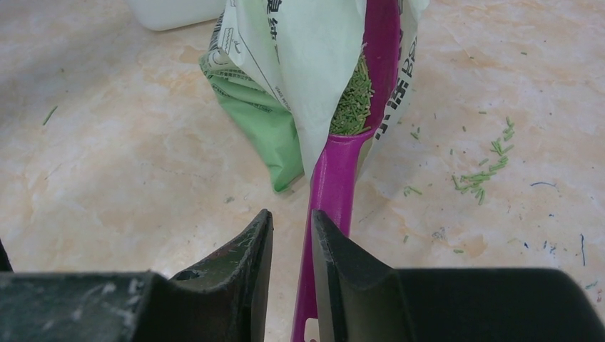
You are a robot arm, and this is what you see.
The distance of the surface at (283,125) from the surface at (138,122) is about 16.6 centimetres.
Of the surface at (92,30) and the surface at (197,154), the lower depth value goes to the surface at (197,154).
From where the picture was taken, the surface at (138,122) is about 31.6 centimetres away.
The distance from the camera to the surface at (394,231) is 24.1 centimetres.
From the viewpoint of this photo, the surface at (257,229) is 11.5 centimetres away.
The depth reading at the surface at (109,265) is 24.3 centimetres.
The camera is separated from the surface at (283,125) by 25.4 centimetres.
